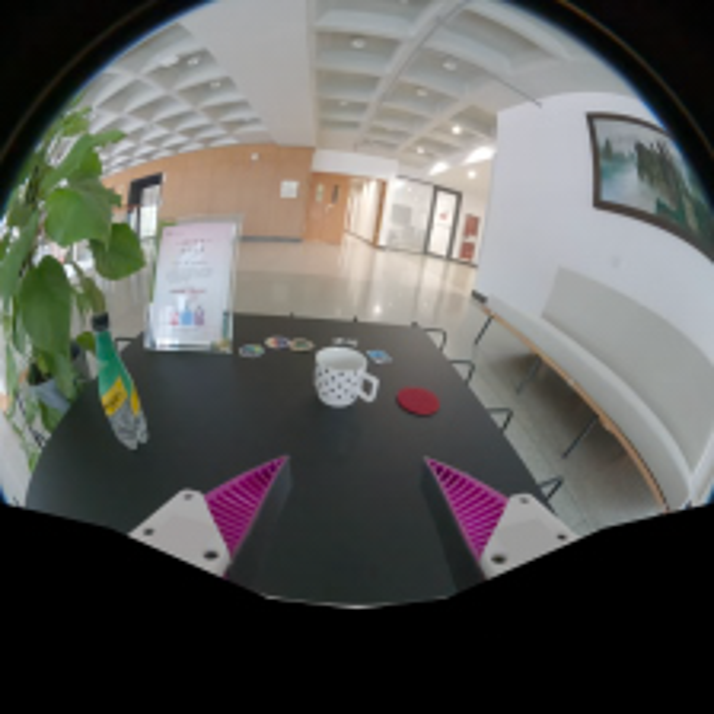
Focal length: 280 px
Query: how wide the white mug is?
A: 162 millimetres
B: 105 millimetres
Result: B
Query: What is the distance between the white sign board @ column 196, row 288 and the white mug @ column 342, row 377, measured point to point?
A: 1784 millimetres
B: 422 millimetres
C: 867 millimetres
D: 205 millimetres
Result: B
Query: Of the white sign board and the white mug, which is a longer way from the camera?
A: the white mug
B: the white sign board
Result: B
